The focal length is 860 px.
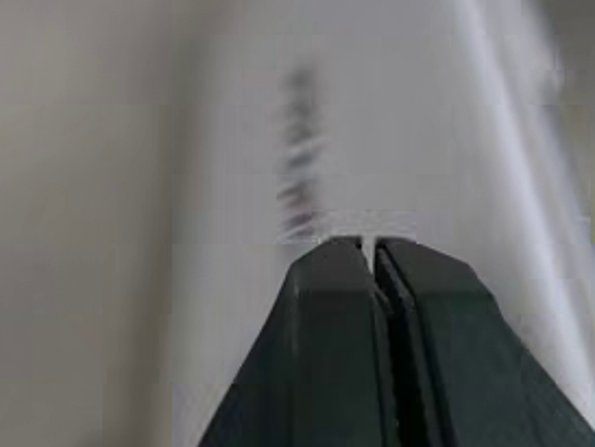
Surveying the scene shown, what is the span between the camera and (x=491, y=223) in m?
0.113

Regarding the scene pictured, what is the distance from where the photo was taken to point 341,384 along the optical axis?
0.221ft

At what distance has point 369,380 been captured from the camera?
0.224 ft

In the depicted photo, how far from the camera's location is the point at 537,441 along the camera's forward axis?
0.215 ft

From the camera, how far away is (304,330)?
0.237 feet

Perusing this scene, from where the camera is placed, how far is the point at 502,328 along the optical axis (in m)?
0.074

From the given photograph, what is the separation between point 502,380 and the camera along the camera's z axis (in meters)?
0.069

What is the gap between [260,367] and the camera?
72 mm

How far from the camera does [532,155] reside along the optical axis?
120mm
